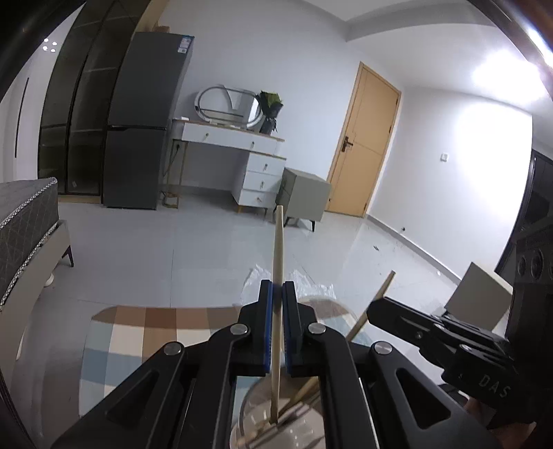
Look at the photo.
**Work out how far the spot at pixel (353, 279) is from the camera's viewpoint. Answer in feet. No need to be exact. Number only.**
5

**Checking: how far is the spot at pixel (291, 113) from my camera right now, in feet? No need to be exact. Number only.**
6

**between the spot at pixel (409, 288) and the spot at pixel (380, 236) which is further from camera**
spot at pixel (380, 236)

